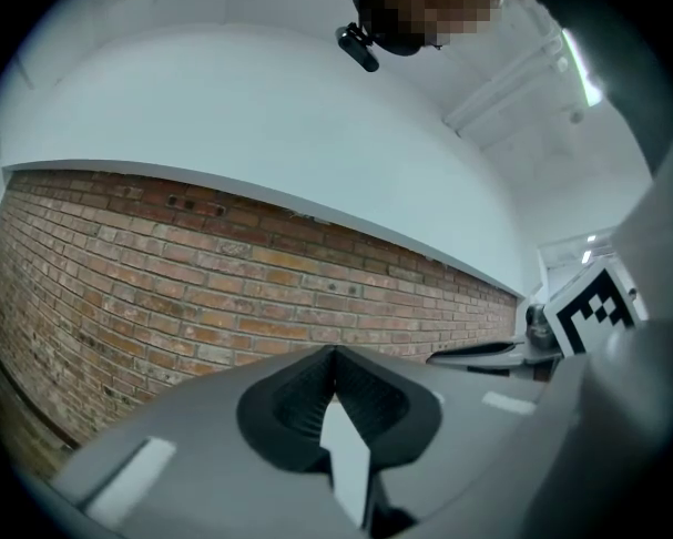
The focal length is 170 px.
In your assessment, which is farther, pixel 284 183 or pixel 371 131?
pixel 371 131

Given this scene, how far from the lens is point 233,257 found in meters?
0.485

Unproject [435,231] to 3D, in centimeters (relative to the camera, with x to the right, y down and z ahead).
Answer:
(43.4, -16.8, 66.6)

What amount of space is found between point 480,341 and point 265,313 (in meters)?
1.464

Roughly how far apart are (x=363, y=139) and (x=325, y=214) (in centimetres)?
38.7

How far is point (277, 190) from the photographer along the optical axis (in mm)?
426

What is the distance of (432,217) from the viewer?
67.2 cm

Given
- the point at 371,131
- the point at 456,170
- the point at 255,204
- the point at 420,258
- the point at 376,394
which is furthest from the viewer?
the point at 456,170

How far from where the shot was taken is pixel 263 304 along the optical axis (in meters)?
0.504

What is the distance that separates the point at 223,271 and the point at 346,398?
0.528 metres

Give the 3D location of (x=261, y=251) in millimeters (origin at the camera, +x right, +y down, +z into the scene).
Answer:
(-248, -60, 522)

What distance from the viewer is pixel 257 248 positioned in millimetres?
518

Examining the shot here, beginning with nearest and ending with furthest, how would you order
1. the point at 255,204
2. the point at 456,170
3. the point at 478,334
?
the point at 255,204
the point at 456,170
the point at 478,334

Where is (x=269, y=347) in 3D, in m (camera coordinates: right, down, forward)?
(-0.213, 0.253, 0.492)

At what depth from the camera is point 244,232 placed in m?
0.507

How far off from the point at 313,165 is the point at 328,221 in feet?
0.628

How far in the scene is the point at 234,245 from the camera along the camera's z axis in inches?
19.30

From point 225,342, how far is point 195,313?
5.08 inches

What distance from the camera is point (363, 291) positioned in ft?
2.119

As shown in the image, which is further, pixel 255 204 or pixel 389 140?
pixel 389 140

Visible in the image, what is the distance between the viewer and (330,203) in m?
0.482

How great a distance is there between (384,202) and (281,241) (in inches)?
15.32

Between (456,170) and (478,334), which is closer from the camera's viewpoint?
(456,170)
